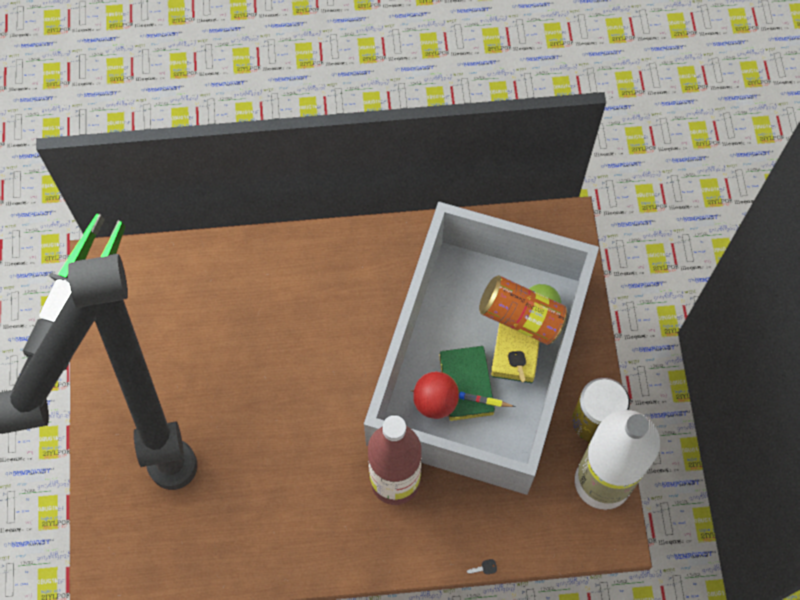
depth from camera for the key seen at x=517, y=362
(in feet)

6.5 ft

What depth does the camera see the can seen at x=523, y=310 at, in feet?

6.4 ft

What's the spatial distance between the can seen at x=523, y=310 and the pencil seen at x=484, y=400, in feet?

0.5 ft

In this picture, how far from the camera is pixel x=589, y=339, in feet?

6.8 ft

